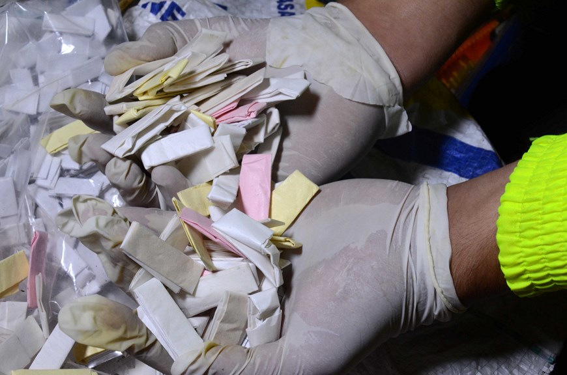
- distance from the yellow paper strip seen at <195, 239> to the pink paper strip seen at <36, 264>? [inches] Tell me briefly.
- Estimated: 4.3 in.
- distance from the surface at <179, 108> to the surface at <506, 112>? [inches] Tell me briefly.
- Estimated: 11.1 in.
- distance from the surface at <395, 206> to the cream colored paper fold seen at <161, 258>? [inches] Tell me briefly.
- Estimated: 5.1 in.
- Work out how far the cream colored paper fold seen at <161, 258> is from the camera's viewpoint. [inches] Tell me briefly.
- The depth is 16.3 in.
